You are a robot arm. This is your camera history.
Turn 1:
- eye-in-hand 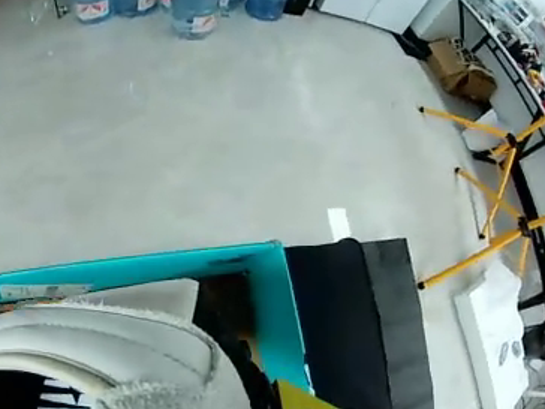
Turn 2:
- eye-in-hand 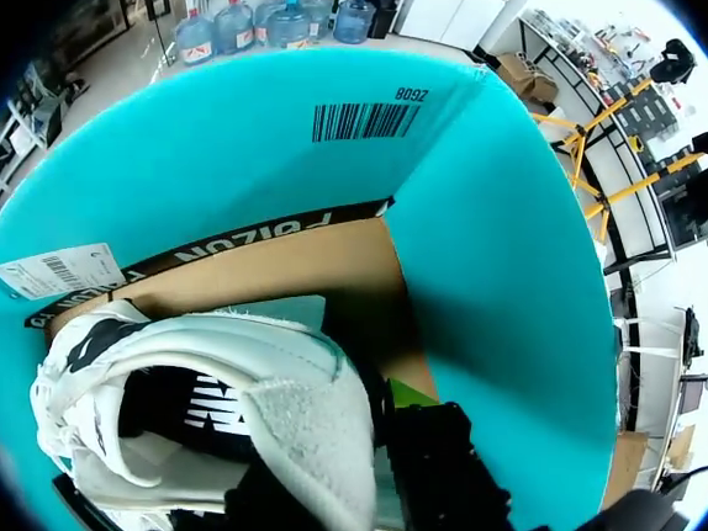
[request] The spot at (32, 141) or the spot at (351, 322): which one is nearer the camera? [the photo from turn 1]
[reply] The spot at (351, 322) is closer.
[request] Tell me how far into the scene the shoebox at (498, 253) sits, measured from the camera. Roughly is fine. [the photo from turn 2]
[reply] Roughly 0.1 m from the viewpoint.
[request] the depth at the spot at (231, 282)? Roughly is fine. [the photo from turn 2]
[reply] Looks like 0.2 m.
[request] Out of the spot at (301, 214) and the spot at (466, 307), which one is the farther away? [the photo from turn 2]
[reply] My answer is the spot at (301, 214).
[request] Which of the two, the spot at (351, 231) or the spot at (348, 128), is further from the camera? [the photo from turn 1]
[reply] That's the spot at (348, 128).
